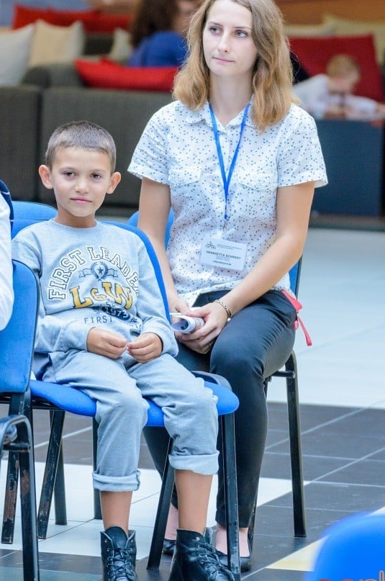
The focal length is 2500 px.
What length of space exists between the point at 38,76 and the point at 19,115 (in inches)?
28.0

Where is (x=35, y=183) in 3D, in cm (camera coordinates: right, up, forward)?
(-111, 76, 1771)

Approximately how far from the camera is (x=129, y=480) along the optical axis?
4.36m

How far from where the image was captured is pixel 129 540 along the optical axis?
173 inches

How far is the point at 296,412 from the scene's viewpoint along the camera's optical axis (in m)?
5.36

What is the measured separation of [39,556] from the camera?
4943 millimetres

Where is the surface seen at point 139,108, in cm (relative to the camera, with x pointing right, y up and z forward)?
(-36, 123, 1687)

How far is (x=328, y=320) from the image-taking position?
35.2ft

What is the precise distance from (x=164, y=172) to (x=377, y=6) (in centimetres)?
1902

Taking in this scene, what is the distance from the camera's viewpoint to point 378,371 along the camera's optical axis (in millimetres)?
8772

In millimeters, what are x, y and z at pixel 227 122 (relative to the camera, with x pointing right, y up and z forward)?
(75, 356, 5303)

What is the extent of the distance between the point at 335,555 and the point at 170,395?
2.59 m

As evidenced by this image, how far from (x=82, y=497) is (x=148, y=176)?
2.90 feet

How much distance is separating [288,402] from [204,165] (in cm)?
54

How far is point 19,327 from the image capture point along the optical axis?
13.5 ft

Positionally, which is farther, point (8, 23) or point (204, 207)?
point (8, 23)

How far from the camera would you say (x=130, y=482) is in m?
4.37

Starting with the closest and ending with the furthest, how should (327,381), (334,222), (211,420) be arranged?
(211,420)
(327,381)
(334,222)

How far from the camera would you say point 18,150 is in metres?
17.7

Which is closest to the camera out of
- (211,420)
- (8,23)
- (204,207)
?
(211,420)

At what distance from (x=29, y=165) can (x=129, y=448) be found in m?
13.4

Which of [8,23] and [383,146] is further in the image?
[8,23]
